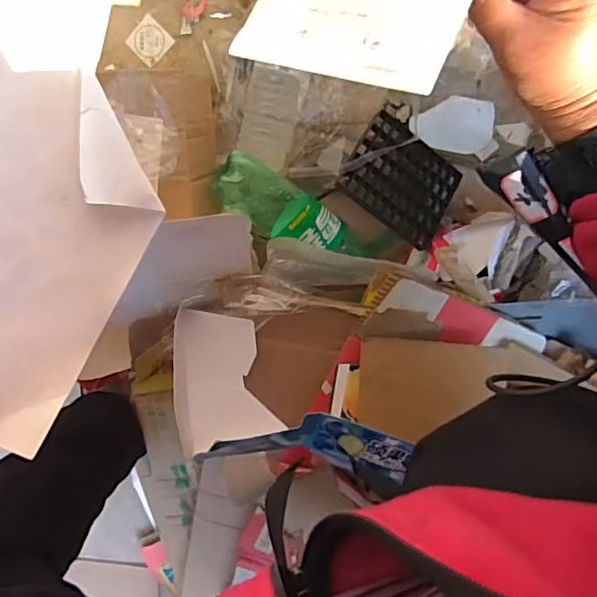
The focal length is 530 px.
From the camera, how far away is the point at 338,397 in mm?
631

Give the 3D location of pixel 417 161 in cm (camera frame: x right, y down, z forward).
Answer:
(13.8, -16.2, 63.2)

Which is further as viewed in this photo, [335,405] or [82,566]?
[82,566]

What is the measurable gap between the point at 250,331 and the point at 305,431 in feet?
0.392

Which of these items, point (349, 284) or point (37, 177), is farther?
point (349, 284)

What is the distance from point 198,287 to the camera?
60.0 cm

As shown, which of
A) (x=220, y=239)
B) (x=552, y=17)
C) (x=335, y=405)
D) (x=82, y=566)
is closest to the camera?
(x=552, y=17)

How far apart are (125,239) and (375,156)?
1.193 ft

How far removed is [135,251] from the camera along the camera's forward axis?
32.9cm

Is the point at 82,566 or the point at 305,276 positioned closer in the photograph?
the point at 305,276

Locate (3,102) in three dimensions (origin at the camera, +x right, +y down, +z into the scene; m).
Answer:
(-0.167, -0.111, 0.280)

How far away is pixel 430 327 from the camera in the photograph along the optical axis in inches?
23.62

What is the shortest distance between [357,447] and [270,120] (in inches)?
14.57

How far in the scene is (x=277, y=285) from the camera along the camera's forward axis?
58.7cm

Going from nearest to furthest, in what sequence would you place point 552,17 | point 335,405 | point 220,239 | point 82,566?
point 552,17 → point 220,239 → point 335,405 → point 82,566

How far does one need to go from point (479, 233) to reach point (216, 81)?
1.190 ft

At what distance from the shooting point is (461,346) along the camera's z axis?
58.7 cm

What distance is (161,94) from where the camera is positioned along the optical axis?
492 mm

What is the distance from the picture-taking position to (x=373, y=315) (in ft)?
1.971

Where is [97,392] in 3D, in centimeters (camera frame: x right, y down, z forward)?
(-25.5, 11.8, 66.9)

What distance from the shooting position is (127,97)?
19.39 inches

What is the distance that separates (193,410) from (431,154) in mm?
401

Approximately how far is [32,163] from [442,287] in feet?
1.503
